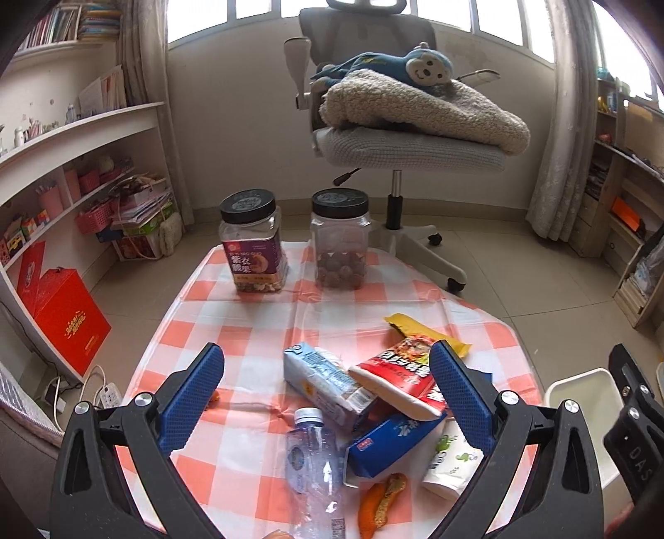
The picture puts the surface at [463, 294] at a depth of 80.2 cm.
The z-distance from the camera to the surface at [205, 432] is 25.0 cm.
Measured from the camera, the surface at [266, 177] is 120.5 cm away.
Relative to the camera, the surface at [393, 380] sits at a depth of 22.4 cm.
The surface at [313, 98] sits 65.7 cm from the camera.
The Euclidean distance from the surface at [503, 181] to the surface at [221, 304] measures 150.0 cm.
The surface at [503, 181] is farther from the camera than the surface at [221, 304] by 69.6 cm.
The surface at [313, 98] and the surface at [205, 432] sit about 85.7 cm from each other.
